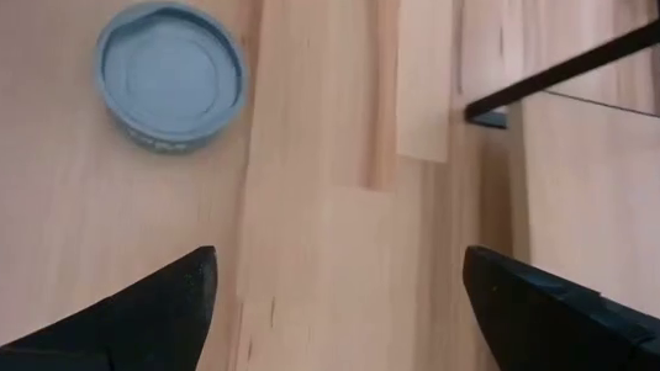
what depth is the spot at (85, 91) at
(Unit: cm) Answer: 19.0cm
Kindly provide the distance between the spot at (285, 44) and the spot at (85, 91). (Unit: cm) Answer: 11.1cm
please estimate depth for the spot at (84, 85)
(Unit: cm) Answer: 19.0cm
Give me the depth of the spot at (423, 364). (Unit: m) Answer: 0.247m
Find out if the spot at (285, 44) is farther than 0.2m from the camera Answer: yes
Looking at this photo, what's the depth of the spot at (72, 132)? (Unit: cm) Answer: 18.4cm
